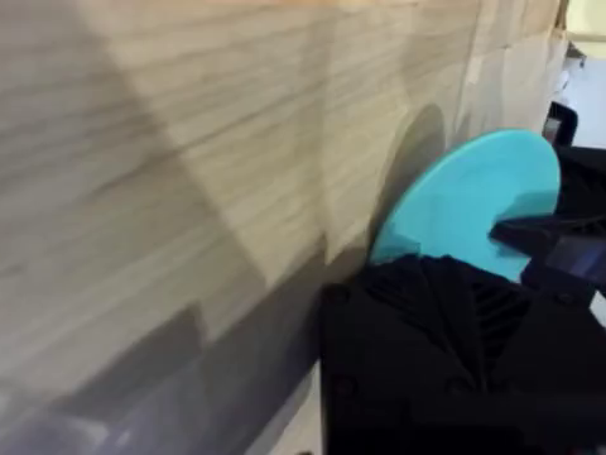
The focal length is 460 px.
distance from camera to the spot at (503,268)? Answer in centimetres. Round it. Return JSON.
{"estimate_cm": 23}
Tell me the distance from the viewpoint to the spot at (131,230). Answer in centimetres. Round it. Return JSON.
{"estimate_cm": 8}
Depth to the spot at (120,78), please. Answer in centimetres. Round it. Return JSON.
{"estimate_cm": 7}
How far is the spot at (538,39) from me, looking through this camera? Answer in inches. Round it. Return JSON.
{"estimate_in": 19}
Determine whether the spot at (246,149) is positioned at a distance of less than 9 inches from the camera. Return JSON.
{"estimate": true}
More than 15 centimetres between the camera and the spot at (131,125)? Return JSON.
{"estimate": false}
